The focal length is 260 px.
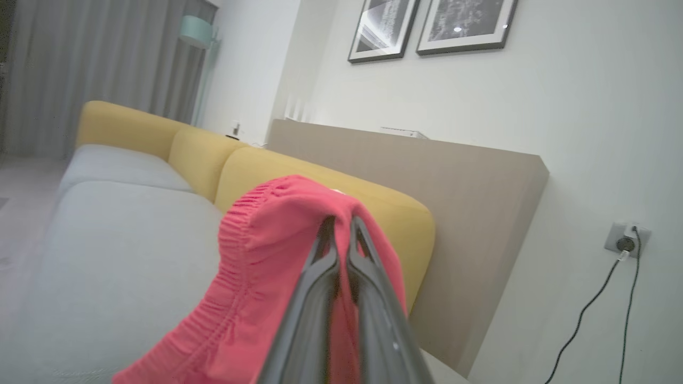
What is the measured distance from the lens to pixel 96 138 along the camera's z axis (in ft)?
6.232

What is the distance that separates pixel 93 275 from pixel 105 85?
294.8 centimetres

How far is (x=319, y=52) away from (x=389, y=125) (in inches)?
34.19

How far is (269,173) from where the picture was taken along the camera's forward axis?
1.079 m

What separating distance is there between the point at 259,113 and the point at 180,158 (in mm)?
710

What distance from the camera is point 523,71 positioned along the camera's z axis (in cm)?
98.2

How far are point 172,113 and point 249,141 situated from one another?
168.1 centimetres

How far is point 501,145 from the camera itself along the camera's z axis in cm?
101.2

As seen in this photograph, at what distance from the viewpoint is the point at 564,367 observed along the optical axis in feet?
2.649

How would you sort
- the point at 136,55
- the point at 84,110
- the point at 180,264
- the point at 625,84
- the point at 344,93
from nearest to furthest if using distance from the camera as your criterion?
1. the point at 180,264
2. the point at 625,84
3. the point at 344,93
4. the point at 84,110
5. the point at 136,55

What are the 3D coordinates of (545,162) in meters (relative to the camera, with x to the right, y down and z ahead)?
(0.724, -0.146, 0.908)

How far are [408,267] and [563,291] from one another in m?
0.555

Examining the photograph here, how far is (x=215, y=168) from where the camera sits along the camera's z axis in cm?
145.1

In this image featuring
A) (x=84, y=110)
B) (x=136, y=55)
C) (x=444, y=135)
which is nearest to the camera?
(x=444, y=135)

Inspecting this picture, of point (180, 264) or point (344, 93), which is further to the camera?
point (344, 93)

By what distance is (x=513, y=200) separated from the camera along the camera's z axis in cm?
73.1

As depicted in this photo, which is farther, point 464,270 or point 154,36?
point 154,36

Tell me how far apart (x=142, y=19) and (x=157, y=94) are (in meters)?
0.716

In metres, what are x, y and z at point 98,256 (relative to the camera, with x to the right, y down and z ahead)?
(-0.543, 0.117, 0.564)

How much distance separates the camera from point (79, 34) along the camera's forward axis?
7.252 feet

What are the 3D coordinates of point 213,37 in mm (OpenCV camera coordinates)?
(-1274, -1664, 2540)

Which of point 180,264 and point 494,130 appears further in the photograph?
point 494,130

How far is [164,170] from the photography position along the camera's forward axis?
164.3cm
